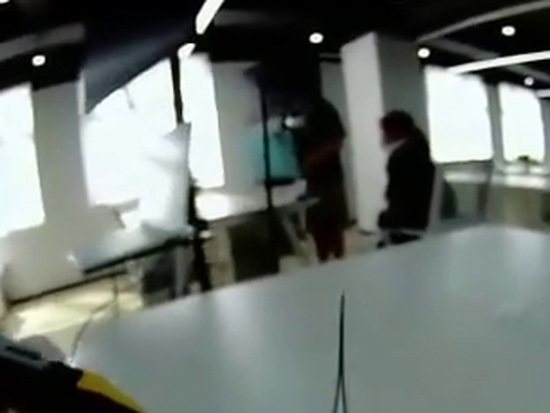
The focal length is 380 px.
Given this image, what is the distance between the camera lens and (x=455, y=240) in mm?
943

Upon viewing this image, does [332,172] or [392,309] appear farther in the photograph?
[332,172]

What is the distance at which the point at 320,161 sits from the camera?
7.904 ft

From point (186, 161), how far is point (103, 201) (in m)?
3.23

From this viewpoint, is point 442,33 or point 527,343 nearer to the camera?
point 527,343

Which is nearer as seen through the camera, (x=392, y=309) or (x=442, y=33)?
(x=392, y=309)

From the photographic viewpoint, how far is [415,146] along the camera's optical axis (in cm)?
173.9

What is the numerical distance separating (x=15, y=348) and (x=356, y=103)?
394.7cm

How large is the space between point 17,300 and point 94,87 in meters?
3.48

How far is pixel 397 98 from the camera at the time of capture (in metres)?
3.56

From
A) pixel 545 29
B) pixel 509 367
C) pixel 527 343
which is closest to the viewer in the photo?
pixel 509 367

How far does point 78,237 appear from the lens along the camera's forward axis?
356.7 centimetres

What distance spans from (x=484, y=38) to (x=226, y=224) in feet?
12.48

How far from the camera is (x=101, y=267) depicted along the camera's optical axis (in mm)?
699

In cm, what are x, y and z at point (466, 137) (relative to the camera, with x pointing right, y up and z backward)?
(249.6, 100.5, -461.8)

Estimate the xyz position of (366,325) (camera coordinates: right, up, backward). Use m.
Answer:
(0.129, -0.168, -0.510)

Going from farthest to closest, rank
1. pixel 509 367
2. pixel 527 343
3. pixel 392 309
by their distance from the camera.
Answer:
pixel 392 309
pixel 527 343
pixel 509 367

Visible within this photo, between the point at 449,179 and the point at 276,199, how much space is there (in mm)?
1006

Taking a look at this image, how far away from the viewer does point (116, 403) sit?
0.613 ft

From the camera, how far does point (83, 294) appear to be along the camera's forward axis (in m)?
3.33

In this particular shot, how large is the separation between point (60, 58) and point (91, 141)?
1.01m

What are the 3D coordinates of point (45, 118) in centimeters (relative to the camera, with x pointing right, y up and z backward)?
(-236.7, 99.9, -337.2)

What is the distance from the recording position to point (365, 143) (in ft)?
12.49
